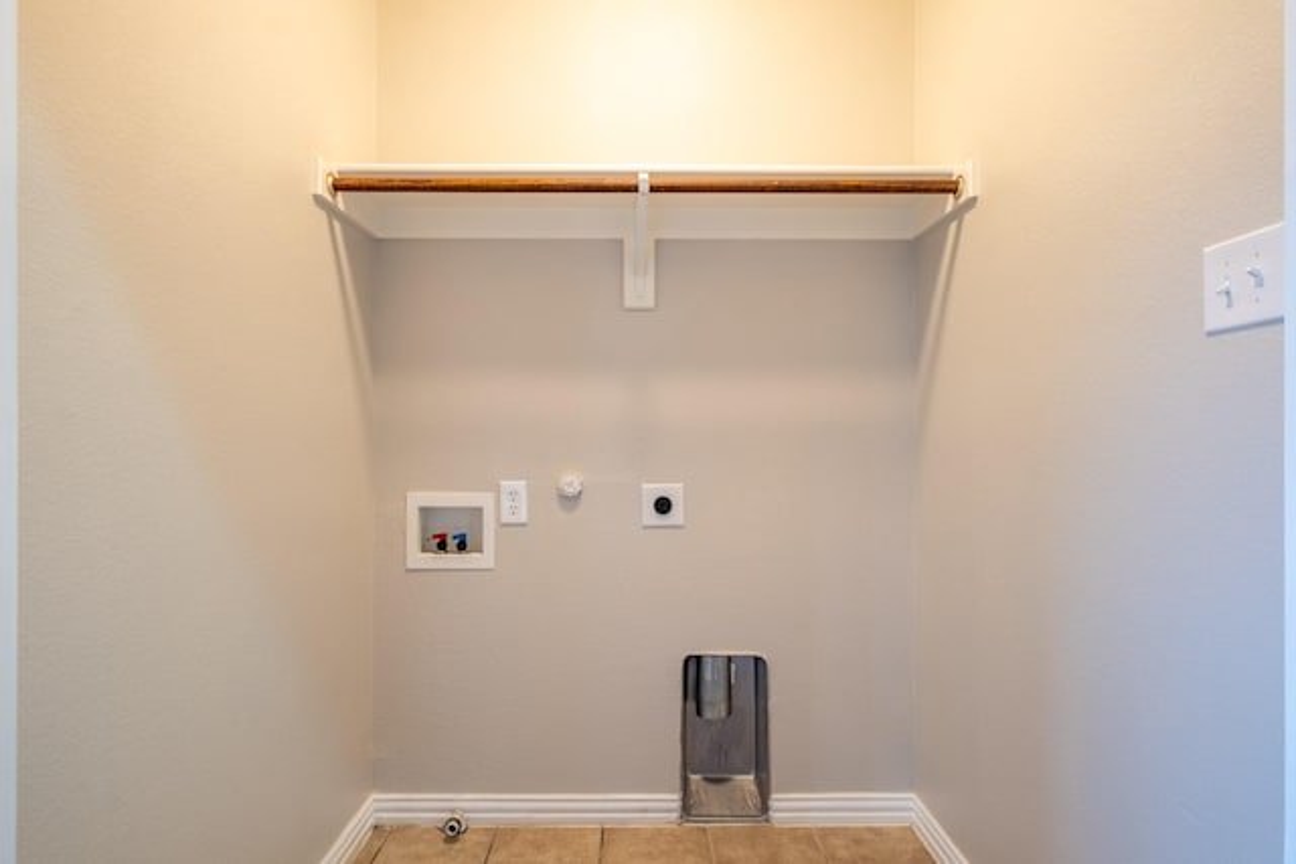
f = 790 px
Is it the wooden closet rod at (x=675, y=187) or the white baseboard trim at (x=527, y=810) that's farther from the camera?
The white baseboard trim.
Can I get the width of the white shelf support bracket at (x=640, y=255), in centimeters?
7.4cm.
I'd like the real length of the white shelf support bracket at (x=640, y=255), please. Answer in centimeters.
33.2cm.
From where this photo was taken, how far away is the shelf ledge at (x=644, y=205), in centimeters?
176.4cm.
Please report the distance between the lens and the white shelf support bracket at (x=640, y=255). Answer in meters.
1.912m.
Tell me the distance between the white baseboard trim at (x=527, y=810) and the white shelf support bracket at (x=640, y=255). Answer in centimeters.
139.4cm.
